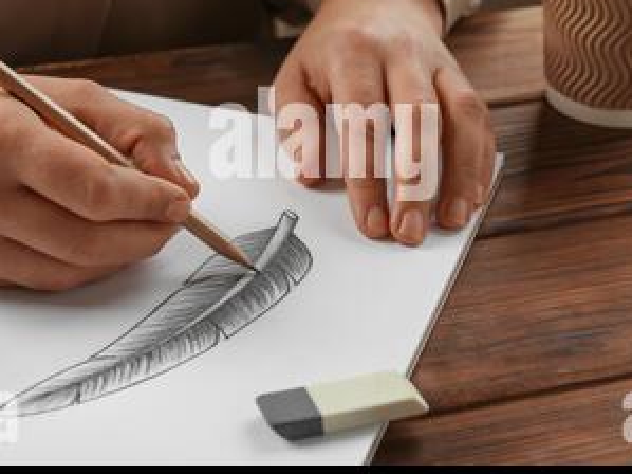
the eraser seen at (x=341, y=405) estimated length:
52 millimeters
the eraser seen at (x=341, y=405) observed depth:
620 millimeters
